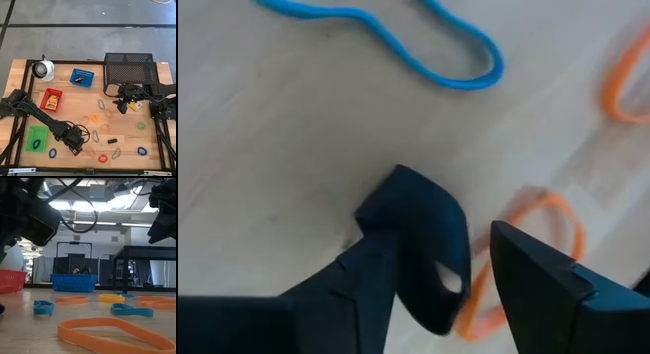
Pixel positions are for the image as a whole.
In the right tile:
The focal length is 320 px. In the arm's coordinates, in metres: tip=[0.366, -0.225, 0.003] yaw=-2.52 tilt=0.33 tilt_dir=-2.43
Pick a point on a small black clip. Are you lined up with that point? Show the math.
Small black clip: pixel (423, 241)
Spot straight below the gripper: (443, 235)
Error right in the image ≈ -0.009 m
Error up in the image ≈ 0.001 m
Image right, in the arm's axes = (cos(yaw), sin(yaw)) = (cos(-2.52), sin(-2.52)) = (-0.813, -0.582)
Image up, in the arm's axes = (-sin(yaw), cos(yaw)) = (0.582, -0.813)
Move = error right × image right + error up × image up = -0.009 × (-0.813, -0.582) + 0.001 × (0.582, -0.813) = (0.008, 0.004) m
Target = tip + move = (0.366, -0.225) + (0.008, 0.004) = (0.374, -0.221) m
Length of the move = √(0.008² + 0.004²) = 0.009 m
Lined up (within 0.02 m)? 0.009 < 0.02, so yes
